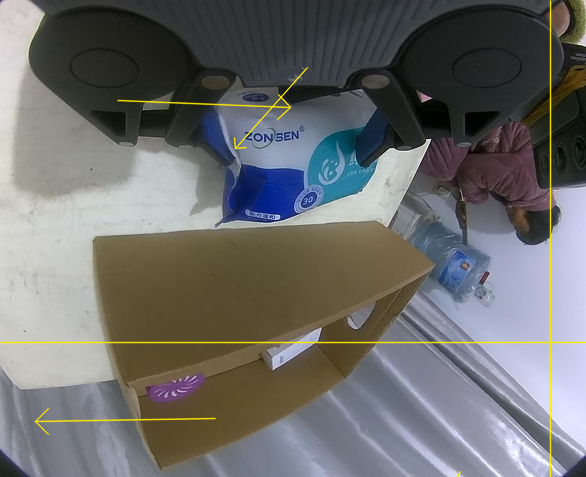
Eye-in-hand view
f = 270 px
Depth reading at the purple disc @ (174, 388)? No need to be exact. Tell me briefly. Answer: 218 mm, roughly.
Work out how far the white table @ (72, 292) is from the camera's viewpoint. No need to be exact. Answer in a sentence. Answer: It's roughly 153 mm from the lens.
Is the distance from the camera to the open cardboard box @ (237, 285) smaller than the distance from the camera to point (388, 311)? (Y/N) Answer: Y.
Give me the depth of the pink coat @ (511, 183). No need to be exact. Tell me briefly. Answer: Somewhere near 610 mm.
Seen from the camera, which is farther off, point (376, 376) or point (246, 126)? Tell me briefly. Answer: point (376, 376)
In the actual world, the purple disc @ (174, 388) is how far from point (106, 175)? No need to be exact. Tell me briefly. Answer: Somewhere around 208 mm.
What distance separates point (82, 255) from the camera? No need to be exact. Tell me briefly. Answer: Approximately 147 mm.
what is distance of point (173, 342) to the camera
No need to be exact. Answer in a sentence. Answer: I'd say 113 mm.
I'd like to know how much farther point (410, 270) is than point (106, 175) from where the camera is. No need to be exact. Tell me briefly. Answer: by 130 mm
